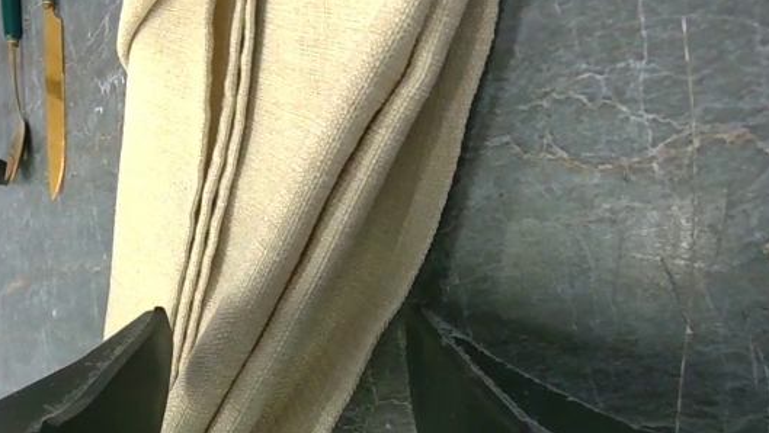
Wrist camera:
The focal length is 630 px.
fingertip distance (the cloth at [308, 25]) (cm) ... 7.8
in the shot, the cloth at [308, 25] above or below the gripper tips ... above
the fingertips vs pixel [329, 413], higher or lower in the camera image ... higher
